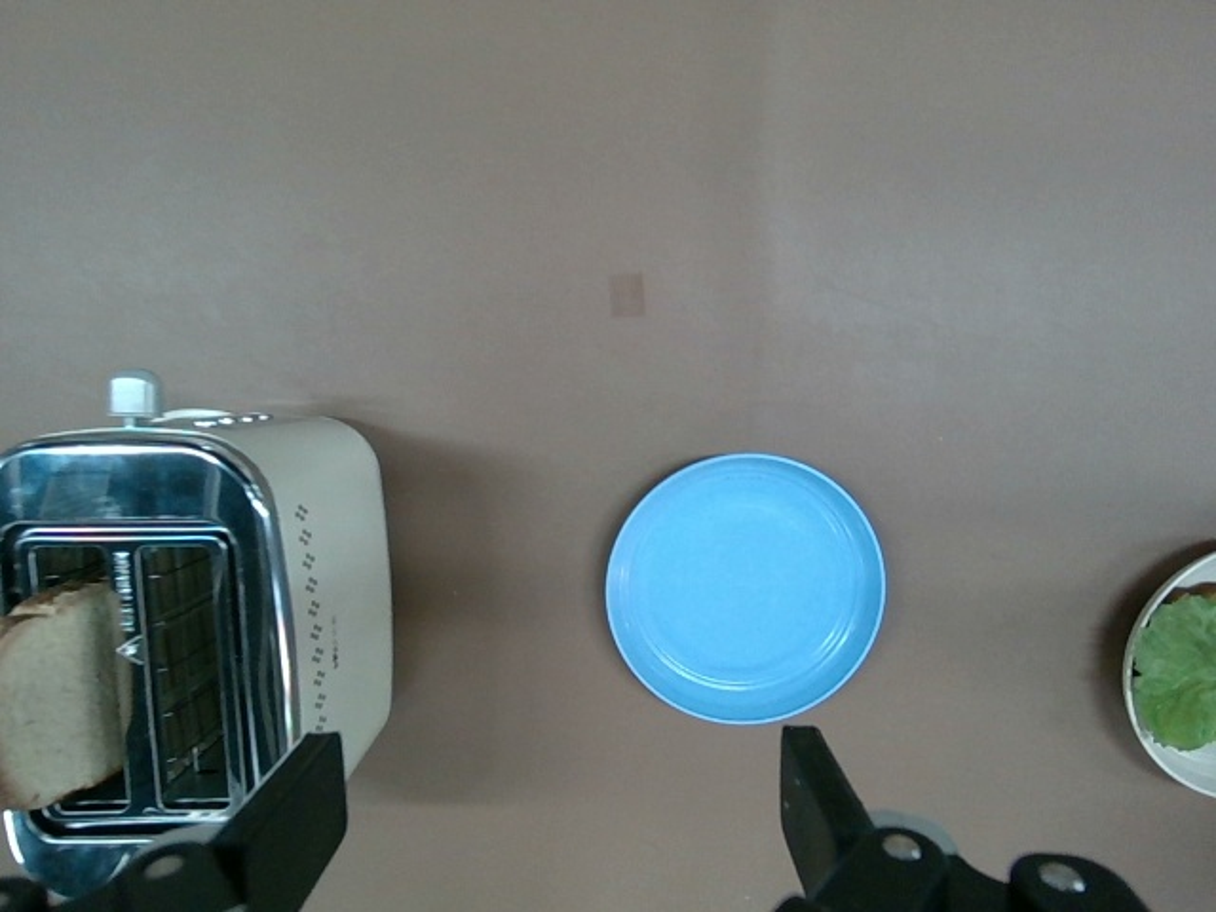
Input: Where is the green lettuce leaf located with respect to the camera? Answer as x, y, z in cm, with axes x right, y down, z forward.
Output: 40.1, 13.1, 52.2
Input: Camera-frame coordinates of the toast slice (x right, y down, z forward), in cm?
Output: -26.9, 10.7, 35.8
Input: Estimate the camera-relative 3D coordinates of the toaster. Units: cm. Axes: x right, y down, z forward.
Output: -18.7, 3.1, 35.7
